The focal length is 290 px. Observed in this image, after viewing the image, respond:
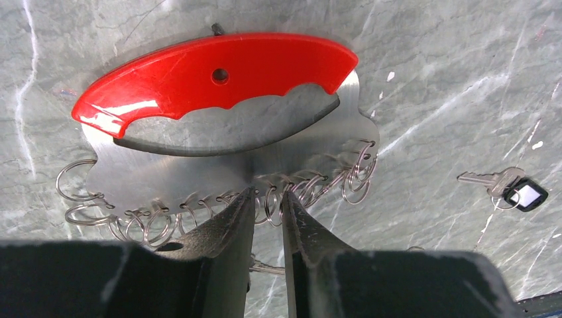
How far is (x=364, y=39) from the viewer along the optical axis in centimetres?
12.5

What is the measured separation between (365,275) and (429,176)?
176 mm

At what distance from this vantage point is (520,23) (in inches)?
5.23

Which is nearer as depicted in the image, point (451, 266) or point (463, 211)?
point (451, 266)

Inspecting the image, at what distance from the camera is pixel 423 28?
12.6 centimetres

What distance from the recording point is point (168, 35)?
11.1cm

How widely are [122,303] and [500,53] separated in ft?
0.594

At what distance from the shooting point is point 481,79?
5.80 inches

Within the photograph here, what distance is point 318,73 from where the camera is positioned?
0.406ft

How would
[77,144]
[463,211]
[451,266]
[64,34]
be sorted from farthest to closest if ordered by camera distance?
[463,211], [77,144], [64,34], [451,266]

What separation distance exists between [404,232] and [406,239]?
0.035 ft

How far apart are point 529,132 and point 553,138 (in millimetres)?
24

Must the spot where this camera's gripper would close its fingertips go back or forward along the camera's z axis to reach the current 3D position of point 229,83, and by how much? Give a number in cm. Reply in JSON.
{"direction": "back", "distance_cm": 3.1}

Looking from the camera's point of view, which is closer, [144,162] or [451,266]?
[451,266]

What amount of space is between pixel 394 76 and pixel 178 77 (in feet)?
0.325

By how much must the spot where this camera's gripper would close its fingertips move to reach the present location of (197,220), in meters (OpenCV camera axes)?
(-0.043, 0.018, 0.021)

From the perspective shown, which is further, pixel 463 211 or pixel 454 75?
pixel 463 211

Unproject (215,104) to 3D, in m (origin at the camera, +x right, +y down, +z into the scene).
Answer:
(-0.028, -0.024, 0.123)

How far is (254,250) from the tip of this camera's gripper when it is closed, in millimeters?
68

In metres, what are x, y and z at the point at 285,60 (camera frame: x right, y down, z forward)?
(0.002, -0.041, 0.118)

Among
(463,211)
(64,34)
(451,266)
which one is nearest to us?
(451,266)

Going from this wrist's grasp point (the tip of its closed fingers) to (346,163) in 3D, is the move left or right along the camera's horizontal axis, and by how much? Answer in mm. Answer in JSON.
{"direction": "right", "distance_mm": 44}

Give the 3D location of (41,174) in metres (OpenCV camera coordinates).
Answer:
(-0.115, 0.007, 0.136)

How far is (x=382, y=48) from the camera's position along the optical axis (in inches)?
5.06

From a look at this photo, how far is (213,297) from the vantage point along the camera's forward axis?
6.3cm

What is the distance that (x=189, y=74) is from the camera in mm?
112

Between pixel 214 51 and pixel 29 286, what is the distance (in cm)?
9.6
